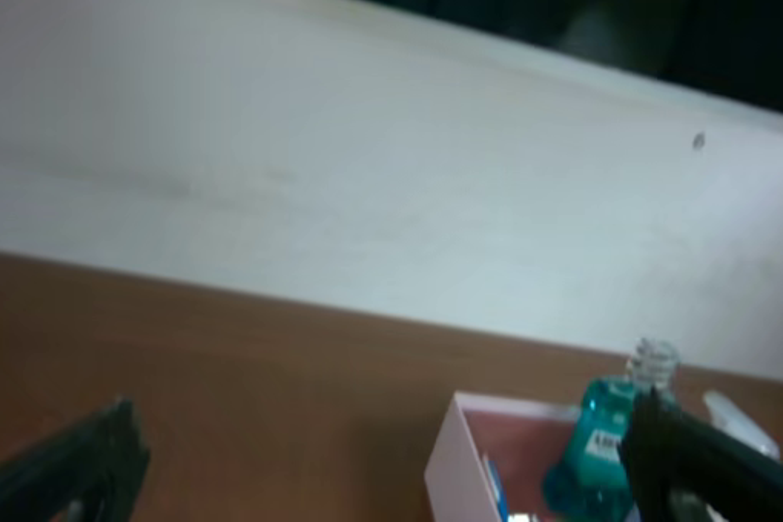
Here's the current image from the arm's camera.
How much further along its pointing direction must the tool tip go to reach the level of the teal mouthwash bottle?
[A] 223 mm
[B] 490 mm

[A] 223 mm

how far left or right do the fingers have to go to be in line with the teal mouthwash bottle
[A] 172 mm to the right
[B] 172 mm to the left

[A] 172 mm to the right

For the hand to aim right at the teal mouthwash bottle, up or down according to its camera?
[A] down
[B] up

[A] down

